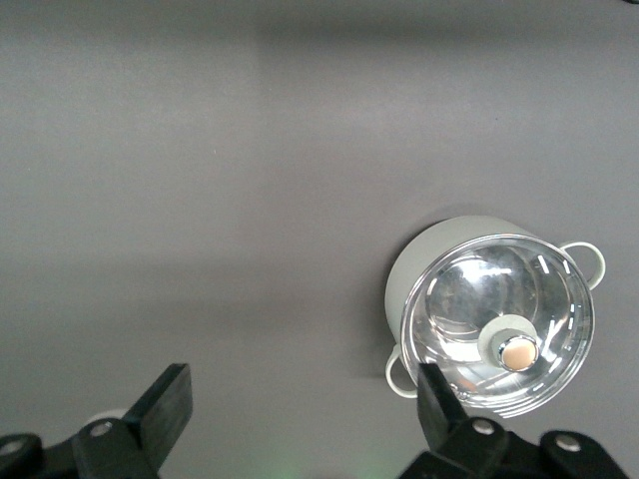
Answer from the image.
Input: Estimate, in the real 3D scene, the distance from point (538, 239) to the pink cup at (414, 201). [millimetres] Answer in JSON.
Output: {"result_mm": null}
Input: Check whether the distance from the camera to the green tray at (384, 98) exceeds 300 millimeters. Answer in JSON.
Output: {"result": null}
